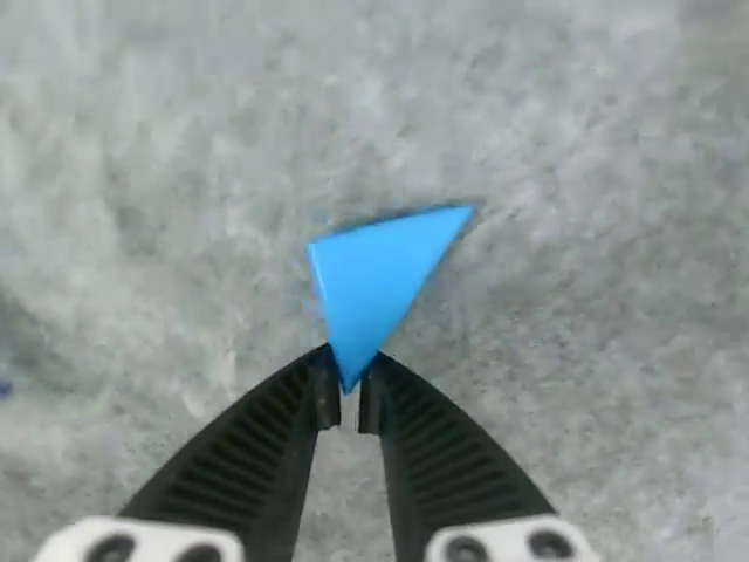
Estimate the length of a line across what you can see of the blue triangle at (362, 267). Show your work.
Actual size ≈ 2.3 cm
Edges: (321, 239), (412, 301)
Apparent size = √((412 - 321)² + (301 - 239)²) = 110 px
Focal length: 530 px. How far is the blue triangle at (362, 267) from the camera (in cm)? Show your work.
Distance = focal length · actual size / apparent size = 530 · 2.3 / 110 = 11.1 cm
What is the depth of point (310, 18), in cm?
9.7
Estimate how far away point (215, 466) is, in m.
0.089
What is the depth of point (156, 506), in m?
0.080
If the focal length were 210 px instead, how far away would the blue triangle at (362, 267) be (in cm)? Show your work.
Distance = focal length · actual size / apparent size = 210 · 2.3 / 110 = 4.4 cm
